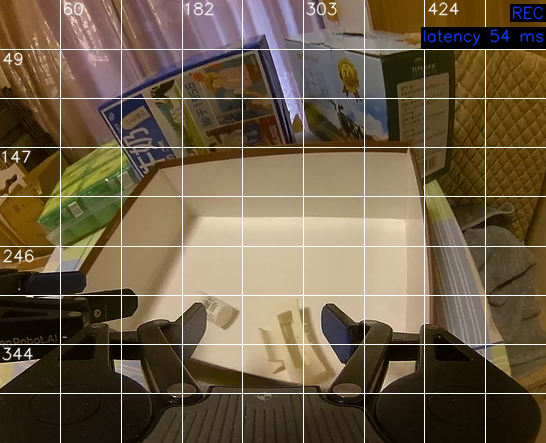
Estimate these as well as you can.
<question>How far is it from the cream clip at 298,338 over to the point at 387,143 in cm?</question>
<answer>The distance is about 22.0 centimetres.</answer>
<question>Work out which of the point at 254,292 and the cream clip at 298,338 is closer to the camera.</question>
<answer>The cream clip at 298,338 is closer.</answer>
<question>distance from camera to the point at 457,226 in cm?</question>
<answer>Approximately 31.4 centimetres.</answer>
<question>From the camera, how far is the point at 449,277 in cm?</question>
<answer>I'd estimate 27.2 centimetres.</answer>
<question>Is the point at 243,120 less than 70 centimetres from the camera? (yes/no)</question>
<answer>Yes</answer>
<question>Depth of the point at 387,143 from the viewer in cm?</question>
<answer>The camera is 27.6 centimetres from the point at 387,143.</answer>
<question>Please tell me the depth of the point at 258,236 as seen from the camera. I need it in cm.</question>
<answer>Approximately 39.2 centimetres.</answer>
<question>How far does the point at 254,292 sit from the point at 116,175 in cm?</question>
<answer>About 34.9 centimetres, straight-line.</answer>
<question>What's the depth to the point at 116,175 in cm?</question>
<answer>46.9 centimetres from the camera.</answer>
